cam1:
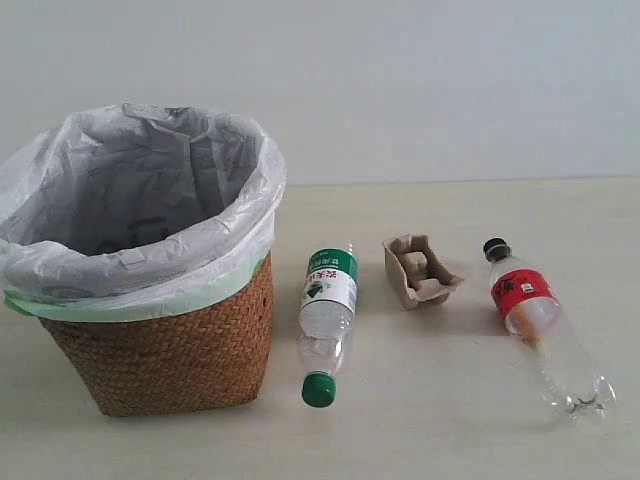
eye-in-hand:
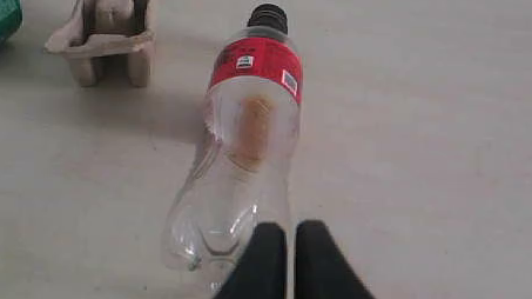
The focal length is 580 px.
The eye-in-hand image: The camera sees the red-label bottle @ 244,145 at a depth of 14.1 inches.
